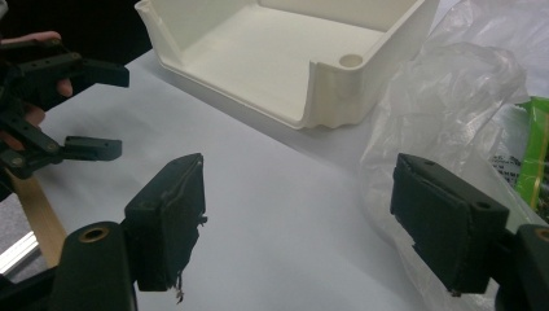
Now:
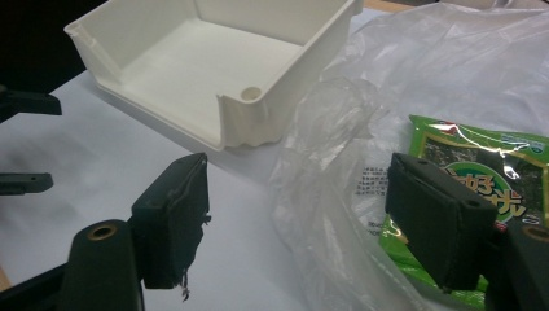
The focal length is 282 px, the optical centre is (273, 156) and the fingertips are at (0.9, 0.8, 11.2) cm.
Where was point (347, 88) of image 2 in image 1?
[472, 54]
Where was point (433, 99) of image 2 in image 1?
[541, 83]
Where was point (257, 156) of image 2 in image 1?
[334, 138]
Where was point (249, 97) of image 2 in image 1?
[349, 64]
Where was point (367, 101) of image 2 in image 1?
[505, 65]
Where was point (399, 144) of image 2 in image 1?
[505, 130]
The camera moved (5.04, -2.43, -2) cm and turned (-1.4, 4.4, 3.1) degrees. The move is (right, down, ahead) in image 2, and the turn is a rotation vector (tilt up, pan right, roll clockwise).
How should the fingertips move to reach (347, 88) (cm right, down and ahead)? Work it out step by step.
In image 1: (472, 54)
Lens distortion: small
With the camera's turn undone = (472, 54) rotated by (1.4, -4.4, -3.1) degrees = (437, 42)
Shift in x = 437 − 347 = 90 px
Pixels from centre = 437 − 273 = 164 px
Depth = (focal length × move right − pixels from centre × move ahead) / shift = (282 × 5.04 − 164 × (-2)) / 90 = (1421.28 − (-328)) / 90 = 1749.28 / 90 = 19.4 cm
Right of the camera = (x − centre x) × depth / focal length = (347 − 273) × 19.4 / 282 = 5.1 cm
Down from the camera = (y − centre y) × depth / focal length = (88 − 156) × 19.4 / 282 = -4.7 cm
Offset = (right, down, depth) − fingertips = (5.1, -4.7, 19.4) − (0.9, 0.8, 11.2) = (4.2, -5.5, 8.2) cm
Would the fingertips close on that exact spot? no
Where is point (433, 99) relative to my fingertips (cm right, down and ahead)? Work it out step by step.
In image 1: (541, 83)
Lens distortion: small
With the camera's turn undone = (541, 83) rotated by (1.4, -4.4, -3.1) degrees = (500, 68)
Shift in x = 500 − 433 = 67 px
Pixels from centre = 500 − 273 = 227 px
Depth = (focal length × move right − pixels from centre × move ahead) / shift = (282 × 5.04 − 227 × (-2)) / 67 = (1421.28 − (-454)) / 67 = 1875.28 / 67 = 28.0 cm
Right of the camera ≈ 16.1 cm
Down from the camera ≈ -5.7 cm
Offset = (right, down, depth) − fingertips = (16.1, -5.7, 28.0) − (0.9, 0.8, 11.2) = (15.2, -6.5, 16.8) cm
Would the fingertips close on that exact spot? no
